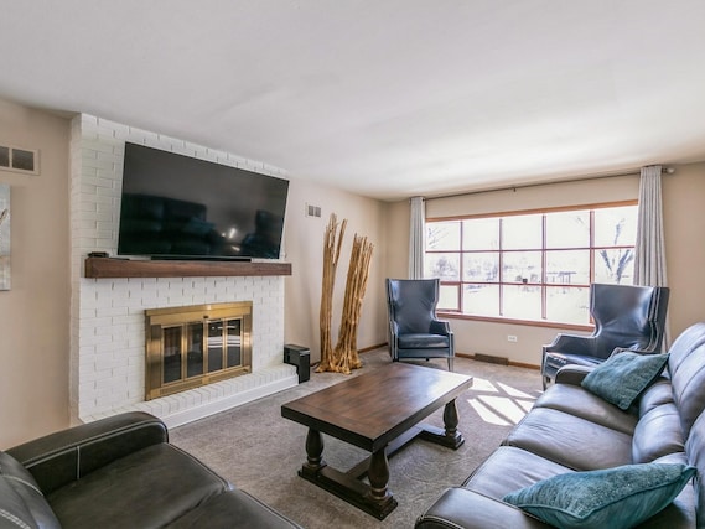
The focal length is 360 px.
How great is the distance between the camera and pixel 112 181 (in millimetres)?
2904

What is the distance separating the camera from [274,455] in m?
2.48

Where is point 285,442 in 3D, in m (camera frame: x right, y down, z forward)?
(-0.48, 1.30, 2.65)

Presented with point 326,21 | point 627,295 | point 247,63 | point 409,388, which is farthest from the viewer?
point 627,295

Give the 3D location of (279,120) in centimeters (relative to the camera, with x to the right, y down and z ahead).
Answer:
(-55, -108, 275)

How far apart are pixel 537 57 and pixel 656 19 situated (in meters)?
0.49

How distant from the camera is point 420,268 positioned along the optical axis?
5359mm

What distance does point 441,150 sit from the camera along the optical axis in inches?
131

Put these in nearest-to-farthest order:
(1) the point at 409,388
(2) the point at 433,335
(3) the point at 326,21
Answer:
(3) the point at 326,21 → (1) the point at 409,388 → (2) the point at 433,335

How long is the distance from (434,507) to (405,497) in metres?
1.15

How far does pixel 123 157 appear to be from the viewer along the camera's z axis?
116 inches

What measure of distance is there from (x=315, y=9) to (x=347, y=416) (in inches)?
79.9

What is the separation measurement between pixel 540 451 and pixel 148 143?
3.49m

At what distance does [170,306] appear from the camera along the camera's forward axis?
326 centimetres

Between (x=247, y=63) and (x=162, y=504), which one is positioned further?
(x=247, y=63)

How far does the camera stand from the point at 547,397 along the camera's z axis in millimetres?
2205

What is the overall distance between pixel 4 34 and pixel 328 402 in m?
2.51

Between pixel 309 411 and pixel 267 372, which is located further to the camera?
pixel 267 372

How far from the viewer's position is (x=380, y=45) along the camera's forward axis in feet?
5.87

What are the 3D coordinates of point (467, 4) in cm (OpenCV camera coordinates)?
(49, -109, 149)

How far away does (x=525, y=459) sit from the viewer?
4.88 ft

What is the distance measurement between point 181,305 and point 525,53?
3.21 meters

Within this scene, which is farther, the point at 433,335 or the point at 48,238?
the point at 433,335
